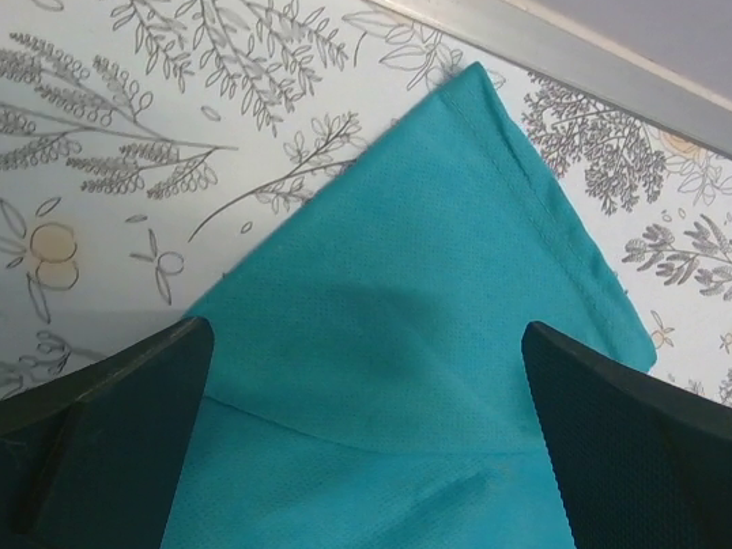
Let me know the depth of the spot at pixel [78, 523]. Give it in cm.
8.5 cm
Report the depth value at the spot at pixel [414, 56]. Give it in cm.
17.6 cm
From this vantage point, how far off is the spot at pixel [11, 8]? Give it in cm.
13.0 cm
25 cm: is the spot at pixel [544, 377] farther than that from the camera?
no
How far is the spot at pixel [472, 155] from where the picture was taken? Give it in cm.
18.5 cm
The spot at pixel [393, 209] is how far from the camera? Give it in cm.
17.4 cm
